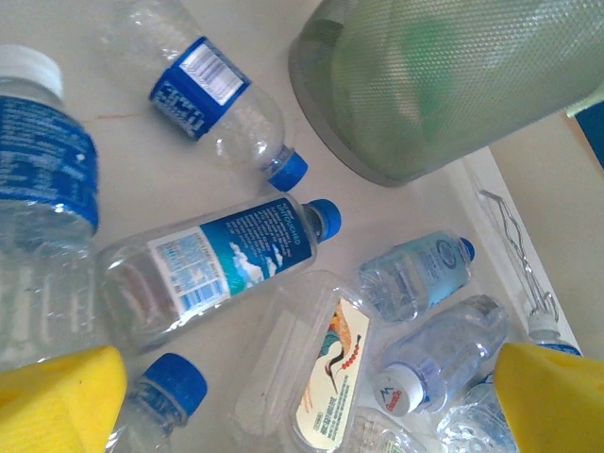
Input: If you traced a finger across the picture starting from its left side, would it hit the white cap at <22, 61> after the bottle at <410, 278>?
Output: No
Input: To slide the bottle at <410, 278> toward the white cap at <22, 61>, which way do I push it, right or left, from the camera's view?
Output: Left
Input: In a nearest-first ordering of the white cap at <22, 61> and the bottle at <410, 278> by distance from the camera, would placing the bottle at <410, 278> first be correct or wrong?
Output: Wrong
